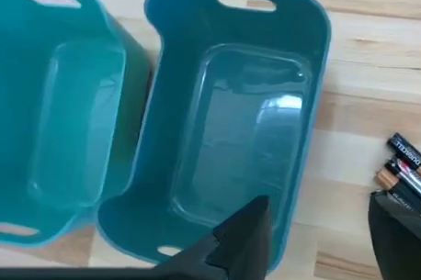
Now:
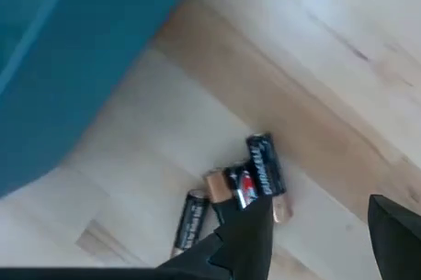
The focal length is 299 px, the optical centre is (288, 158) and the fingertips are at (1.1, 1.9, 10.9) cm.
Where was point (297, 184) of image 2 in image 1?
out of view
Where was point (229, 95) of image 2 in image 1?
[361, 128]
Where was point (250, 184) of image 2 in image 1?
[405, 164]
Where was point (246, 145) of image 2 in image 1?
[388, 146]
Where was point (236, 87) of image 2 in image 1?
[363, 122]
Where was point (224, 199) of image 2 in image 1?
[395, 183]
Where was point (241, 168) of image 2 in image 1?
[394, 159]
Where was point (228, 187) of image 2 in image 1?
[393, 174]
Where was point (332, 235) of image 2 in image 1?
out of view
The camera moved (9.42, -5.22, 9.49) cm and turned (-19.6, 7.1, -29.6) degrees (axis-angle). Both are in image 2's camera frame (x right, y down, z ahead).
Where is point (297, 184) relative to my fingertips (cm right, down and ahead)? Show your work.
Same point in image 1: out of view, so can't triangulate
Estimated depth: about 17.1 cm
Right of the camera = (x - centre x) * depth / focal length = (297 - 288) * 17.1 / 299 = 0.5 cm
Down from the camera = (y - centre y) * depth / focal length = (184 - 158) * 17.1 / 299 = 1.5 cm
From the fingertips = (right, down, depth) - fingertips = (0.5, 1.5, 17.1) - (1.1, 1.9, 10.9) = (-0.6, -0.4, 6.2) cm
Between the fingers? no
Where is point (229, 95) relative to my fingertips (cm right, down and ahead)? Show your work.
Same point in image 1: (361, 128)
Lens distortion: small
Without the rotation = (361, 128) rotated by (19.6, -7.1, 29.6) degrees = (360, 58)
Parallax in x = 360 - 229 = 131 px
Pixels from centre = 360 - 288 = 72 px
Depth = (focal length * move right - pixels from centre * move ahead) / parallax = (299 * 9.42 - 72 * 9.49) / 131 = (2816.58 - 683.28) / 131 = 2133.3 / 131 = 16.3 cm
Right of the camera = (x - centre x) * depth / focal length = (229 - 288) * 16.3 / 299 = -3.2 cm
Down from the camera = (y - centre y) * depth / focal length = (95 - 158) * 16.3 / 299 = -3.4 cm
From the fingertips = (right, down, depth) - fingertips = (-3.2, -3.4, 16.3) - (1.1, 1.9, 10.9) = (-4.3, -5.3, 5.4) cm
Between the fingers? no
